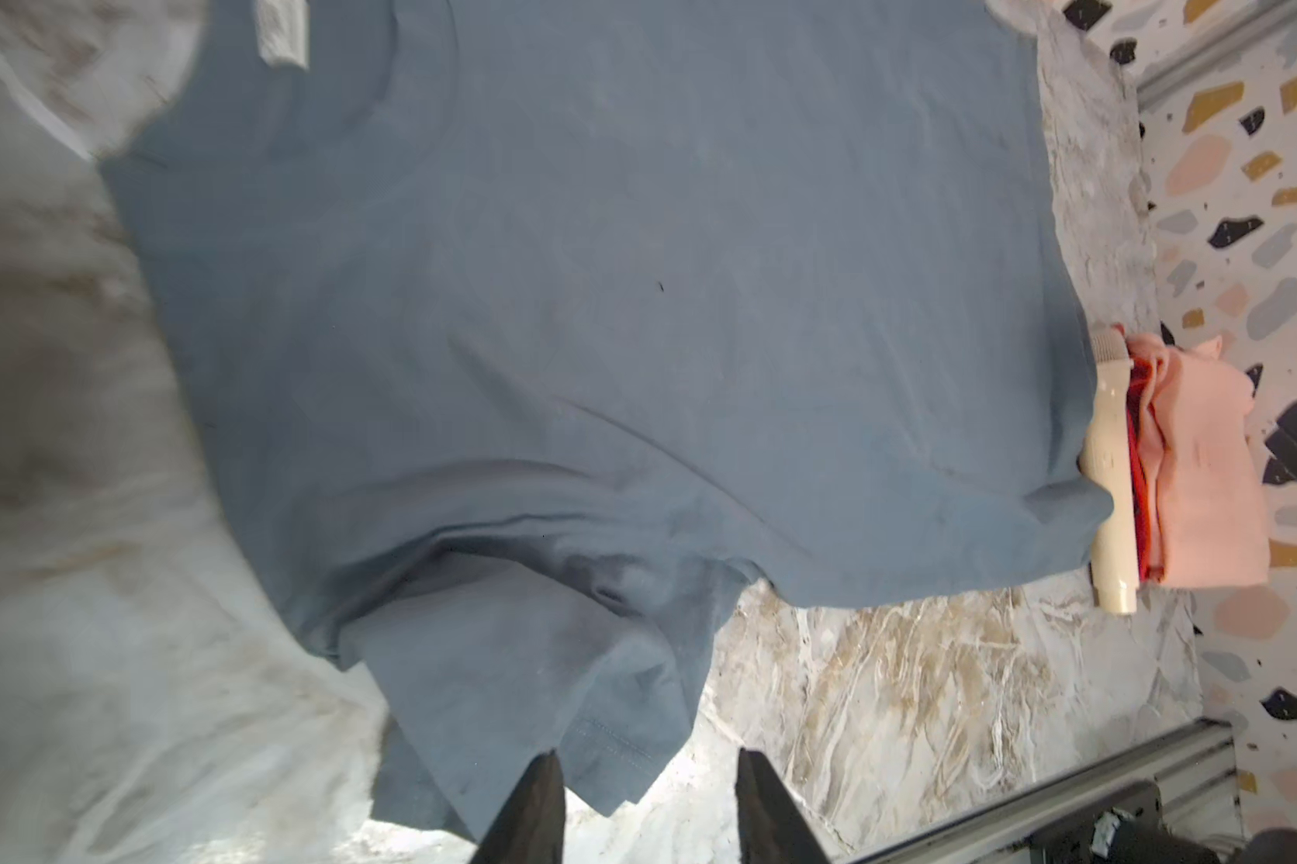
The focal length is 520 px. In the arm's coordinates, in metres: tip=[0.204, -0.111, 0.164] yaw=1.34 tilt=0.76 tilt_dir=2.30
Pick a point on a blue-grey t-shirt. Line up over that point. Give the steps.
Blue-grey t-shirt: at (565, 323)
Spot straight below the gripper: (480, 659)
Gap right in the picture: about 0.034 m
Gap up in the picture: about 0.148 m
Picture right, in the arm's axes = (cos(yaw), sin(yaw)) = (cos(1.34), sin(1.34)) = (0.229, 0.973)
Picture up, in the arm's axes = (-sin(yaw), cos(yaw)) = (-0.973, 0.229)
Move = gap right * picture right + gap up * picture up = 0.034 * (0.229, 0.973) + 0.148 * (-0.973, 0.229) = (-0.136, 0.067) m
Goal = tip + move = (0.204, -0.111) + (-0.136, 0.067) = (0.068, -0.044) m
Length of the move = sqrt((-0.136)^2 + 0.067^2) = 0.152 m
Lined up before the move (within 0.02 m)? 0.152 >= 0.02, so no
